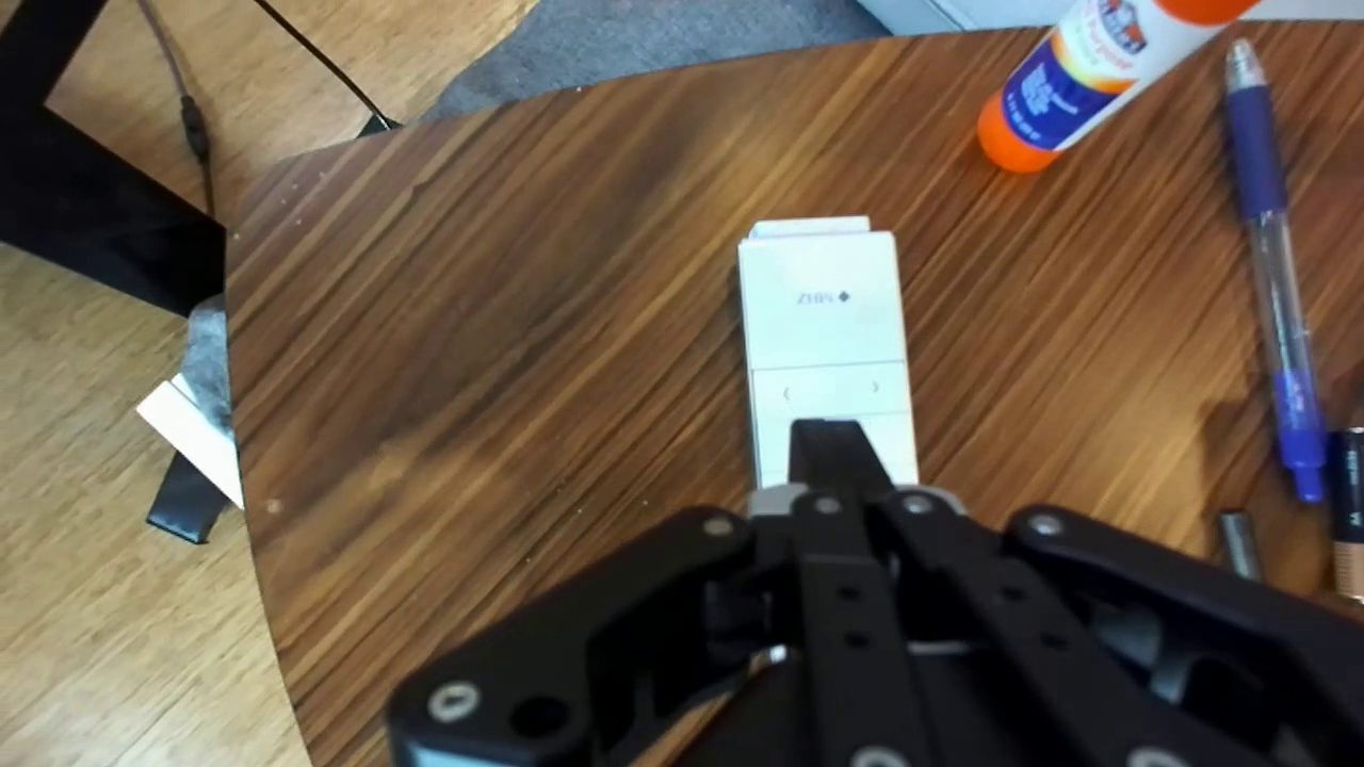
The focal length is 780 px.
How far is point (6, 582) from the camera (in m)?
1.089
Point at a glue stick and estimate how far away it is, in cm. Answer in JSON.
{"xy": [1065, 90], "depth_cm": 19.5}
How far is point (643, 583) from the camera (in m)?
0.106
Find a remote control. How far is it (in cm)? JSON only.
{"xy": [827, 340], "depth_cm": 21.2}
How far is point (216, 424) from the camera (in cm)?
76.0
